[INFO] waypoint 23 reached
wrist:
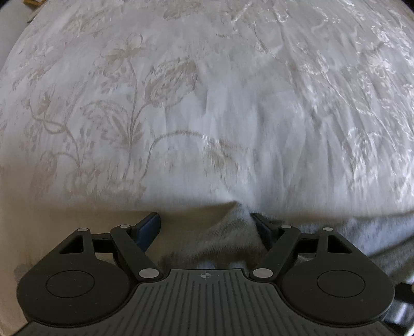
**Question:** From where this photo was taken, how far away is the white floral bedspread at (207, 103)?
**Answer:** ~15.3 cm

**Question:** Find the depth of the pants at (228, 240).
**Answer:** ~13.1 cm

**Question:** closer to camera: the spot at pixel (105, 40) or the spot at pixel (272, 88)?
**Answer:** the spot at pixel (272, 88)

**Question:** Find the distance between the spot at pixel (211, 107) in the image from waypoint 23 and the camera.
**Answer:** ~15.2 cm

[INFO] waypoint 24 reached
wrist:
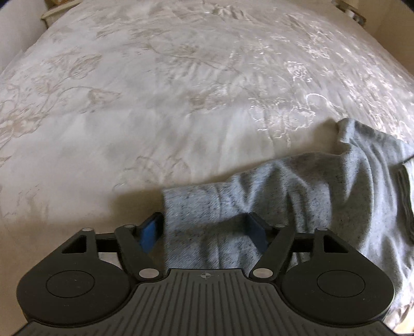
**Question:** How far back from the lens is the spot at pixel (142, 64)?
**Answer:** ~21.1 cm

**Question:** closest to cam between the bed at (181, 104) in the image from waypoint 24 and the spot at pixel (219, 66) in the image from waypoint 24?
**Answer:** the bed at (181, 104) in the image from waypoint 24

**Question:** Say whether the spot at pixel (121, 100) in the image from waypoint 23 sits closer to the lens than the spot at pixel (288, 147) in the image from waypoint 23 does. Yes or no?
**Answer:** no

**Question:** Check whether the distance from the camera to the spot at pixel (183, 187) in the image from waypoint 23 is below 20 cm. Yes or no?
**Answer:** yes

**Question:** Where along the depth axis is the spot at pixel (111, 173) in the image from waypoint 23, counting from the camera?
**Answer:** ~15.0 cm

